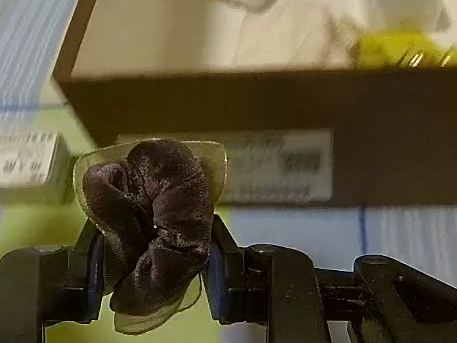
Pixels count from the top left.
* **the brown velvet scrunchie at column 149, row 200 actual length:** 4 cm
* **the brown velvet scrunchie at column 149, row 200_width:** 3 cm
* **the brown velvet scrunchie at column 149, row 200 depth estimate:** 12 cm
